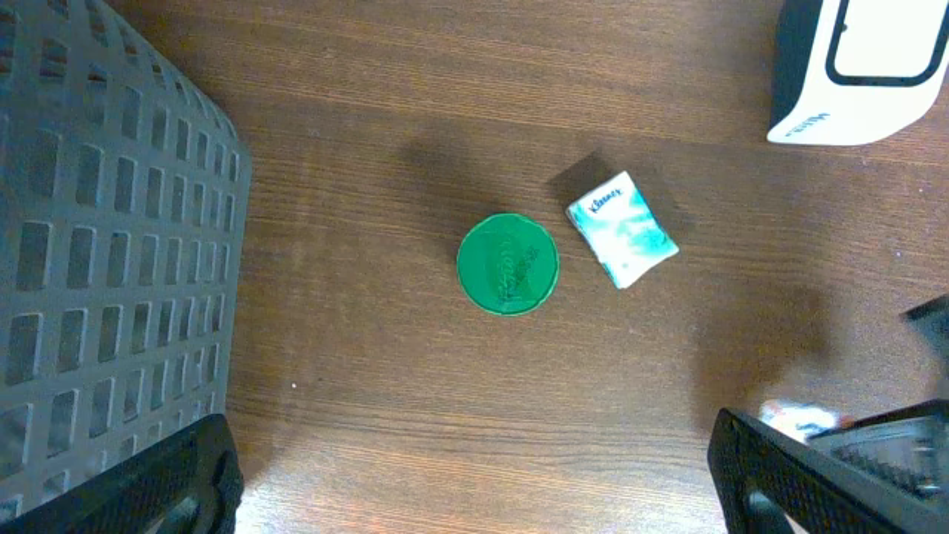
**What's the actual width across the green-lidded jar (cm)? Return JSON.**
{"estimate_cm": 6.5}

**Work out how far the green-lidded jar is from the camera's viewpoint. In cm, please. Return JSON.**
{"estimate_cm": 31.1}

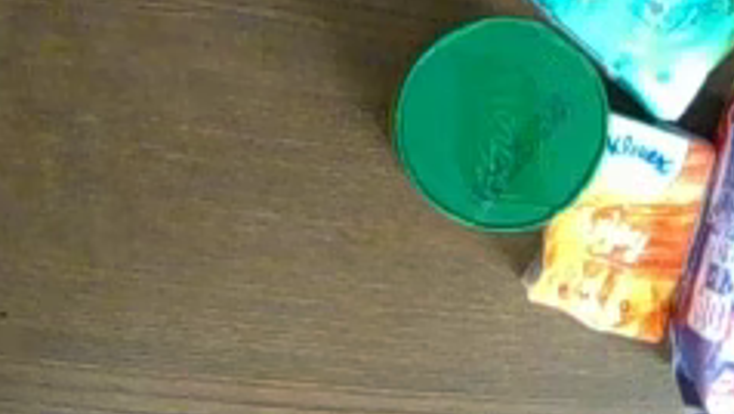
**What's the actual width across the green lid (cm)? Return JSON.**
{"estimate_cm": 6.4}

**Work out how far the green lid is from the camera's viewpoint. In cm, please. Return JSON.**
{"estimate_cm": 31.0}

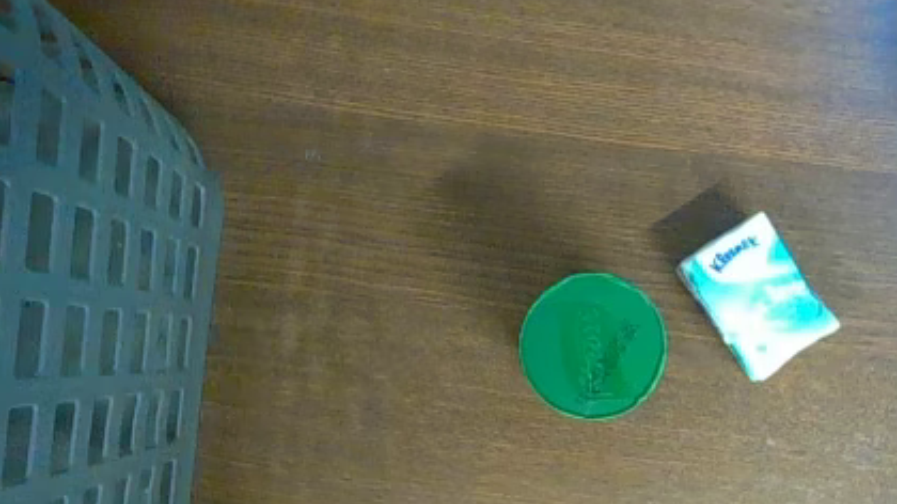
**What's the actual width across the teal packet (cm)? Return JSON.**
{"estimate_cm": 5.0}

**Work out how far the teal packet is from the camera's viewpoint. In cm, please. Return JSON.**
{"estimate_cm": 36.0}

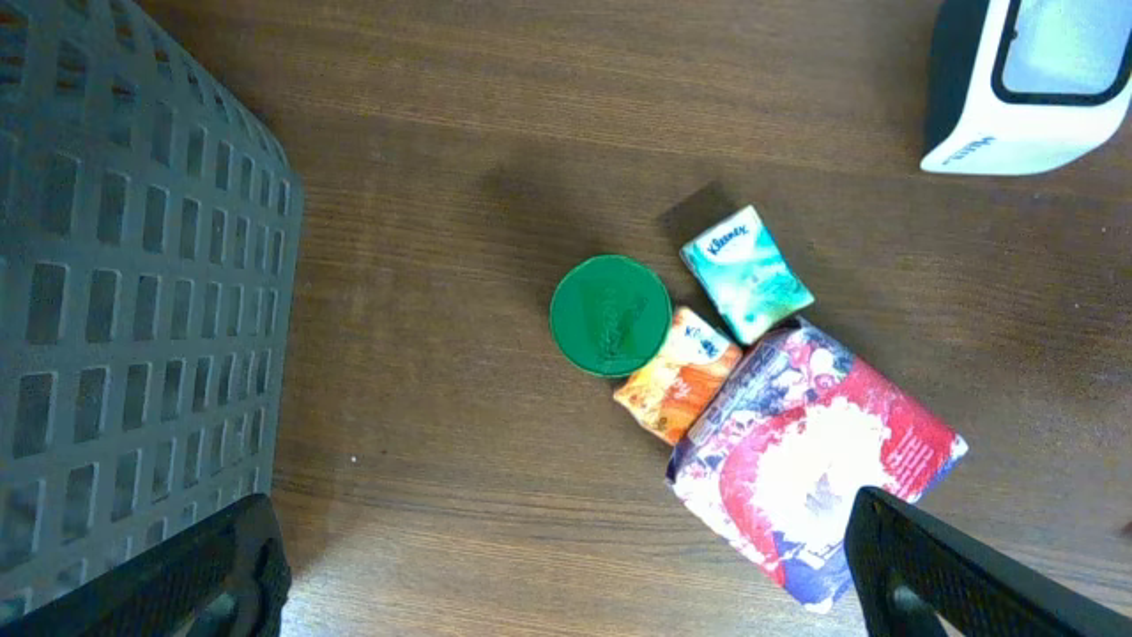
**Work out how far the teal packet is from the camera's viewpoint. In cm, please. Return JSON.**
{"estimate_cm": 36.1}

